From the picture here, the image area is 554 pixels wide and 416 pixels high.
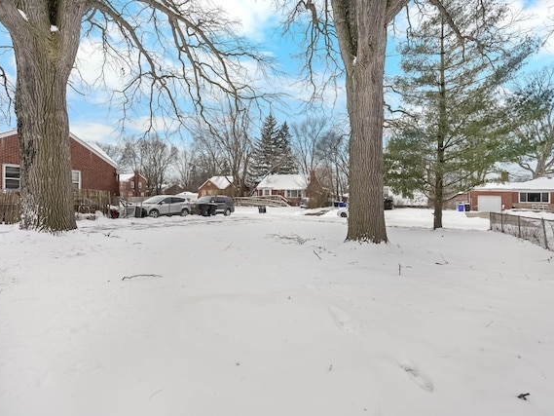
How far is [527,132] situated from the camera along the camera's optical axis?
10893 mm

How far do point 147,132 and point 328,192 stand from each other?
28443mm

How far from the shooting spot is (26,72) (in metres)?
6.12

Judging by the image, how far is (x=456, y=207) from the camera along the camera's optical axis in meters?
37.5

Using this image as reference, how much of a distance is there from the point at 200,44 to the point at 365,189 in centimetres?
700

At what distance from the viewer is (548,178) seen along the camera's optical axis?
1289 inches

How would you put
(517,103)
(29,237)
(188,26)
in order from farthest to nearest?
(517,103)
(188,26)
(29,237)

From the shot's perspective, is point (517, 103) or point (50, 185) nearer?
point (50, 185)

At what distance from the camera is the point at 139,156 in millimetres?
49410

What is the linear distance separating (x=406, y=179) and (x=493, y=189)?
25.9 metres

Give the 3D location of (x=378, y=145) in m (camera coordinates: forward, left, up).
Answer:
(6.34, -2.12, 1.31)

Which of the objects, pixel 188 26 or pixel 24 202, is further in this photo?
pixel 188 26

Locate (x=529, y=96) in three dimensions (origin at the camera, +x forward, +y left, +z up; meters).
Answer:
(10.56, -8.84, 3.90)

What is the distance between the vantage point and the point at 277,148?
53622 mm

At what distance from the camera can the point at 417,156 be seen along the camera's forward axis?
11983 millimetres

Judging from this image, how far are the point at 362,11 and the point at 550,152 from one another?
29.8m

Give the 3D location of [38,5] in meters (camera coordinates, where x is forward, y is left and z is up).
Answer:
(5.96, 4.61, 3.92)

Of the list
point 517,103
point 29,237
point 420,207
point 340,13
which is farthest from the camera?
point 420,207

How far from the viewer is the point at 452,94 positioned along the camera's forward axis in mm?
11900

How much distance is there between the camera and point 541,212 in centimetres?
2661

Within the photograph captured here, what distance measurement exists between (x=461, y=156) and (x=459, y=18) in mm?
5240

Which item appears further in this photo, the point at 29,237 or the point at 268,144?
the point at 268,144

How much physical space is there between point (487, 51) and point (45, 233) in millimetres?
13533
